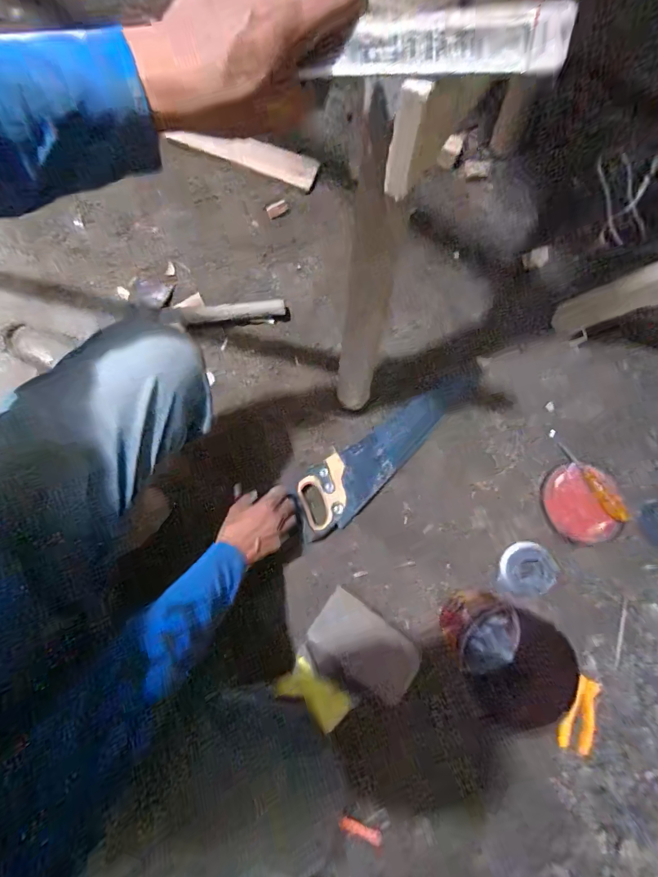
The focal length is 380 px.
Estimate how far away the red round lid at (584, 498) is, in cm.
71.5
